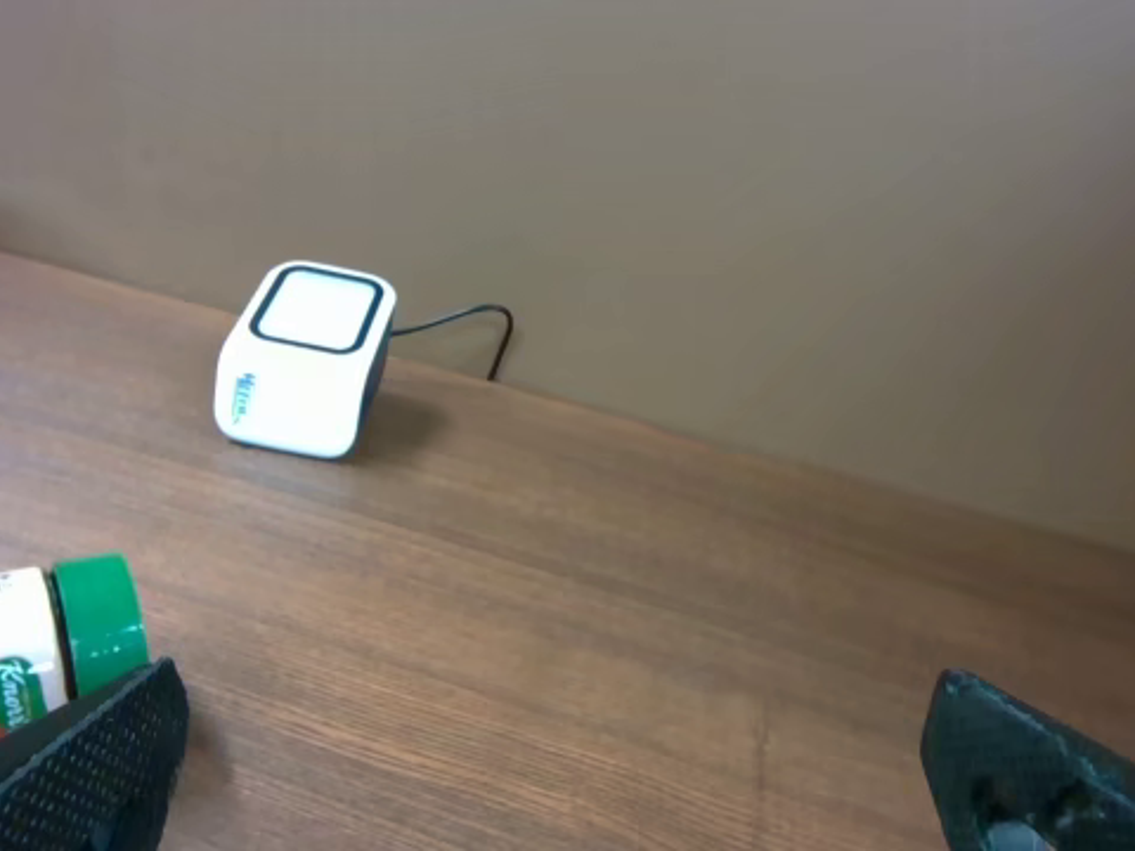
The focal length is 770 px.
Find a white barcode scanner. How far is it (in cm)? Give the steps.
Location: (308, 341)
Edges: (224, 342), (380, 373)
Apparent span = √((380 - 224)² + (373 - 342)²) = 159 px
Physical span ≈ 9.3 cm
Depth = focal length · physical span / apparent span = 770 · 9.3 / 159 = 45.0 cm
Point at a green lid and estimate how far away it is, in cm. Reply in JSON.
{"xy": [93, 580], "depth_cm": 25.5}
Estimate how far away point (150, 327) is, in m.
0.595
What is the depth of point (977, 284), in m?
0.537
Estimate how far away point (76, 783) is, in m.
0.074
